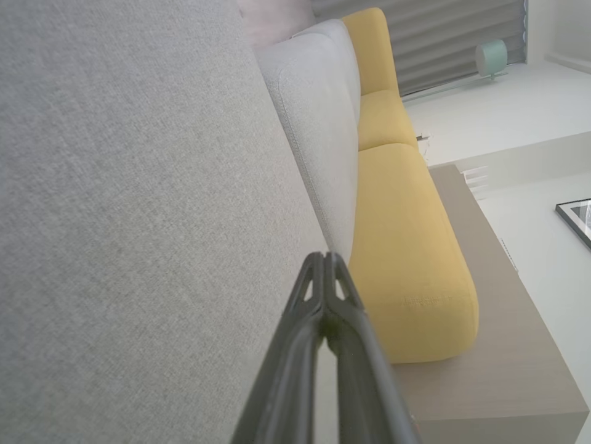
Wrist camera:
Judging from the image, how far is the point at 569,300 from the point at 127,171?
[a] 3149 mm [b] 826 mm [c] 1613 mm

c

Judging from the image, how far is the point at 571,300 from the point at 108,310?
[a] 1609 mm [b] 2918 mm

a

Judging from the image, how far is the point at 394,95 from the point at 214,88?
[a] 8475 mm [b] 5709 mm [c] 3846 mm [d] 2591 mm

d

